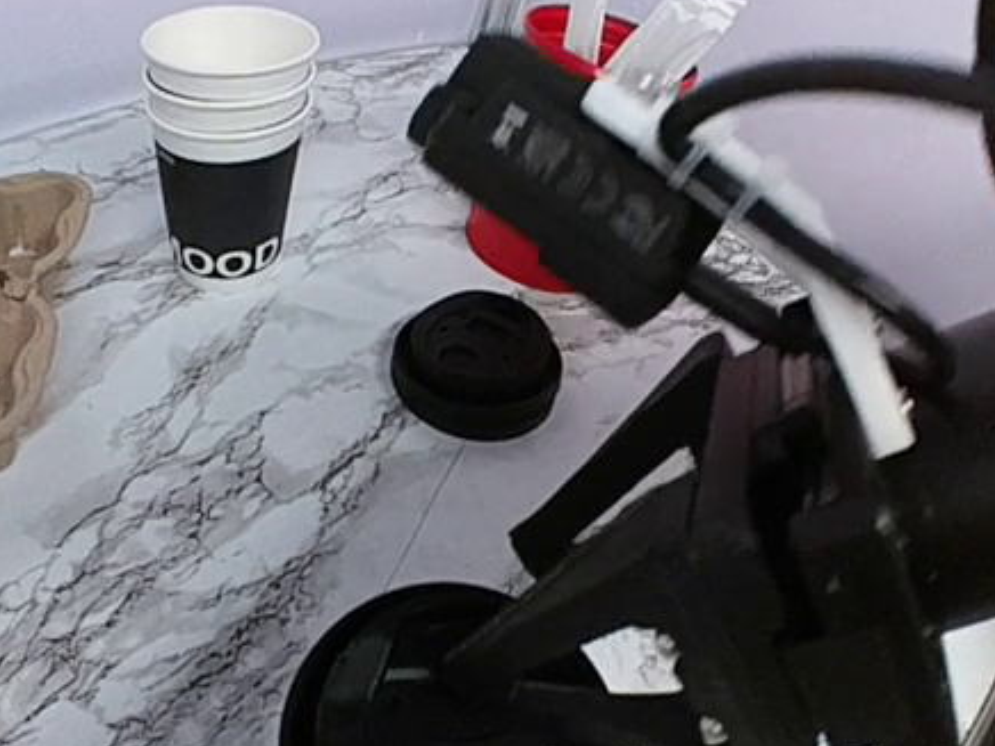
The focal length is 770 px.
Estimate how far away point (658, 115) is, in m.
0.103
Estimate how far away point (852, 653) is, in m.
0.103
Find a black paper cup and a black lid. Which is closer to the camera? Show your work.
Black paper cup: pixel (224, 181), depth ≈ 34.1 cm
Black lid: pixel (473, 361), depth ≈ 38.2 cm
Comparison: 34.1 < 38.2
Closer to the camera: black paper cup
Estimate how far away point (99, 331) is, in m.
0.368
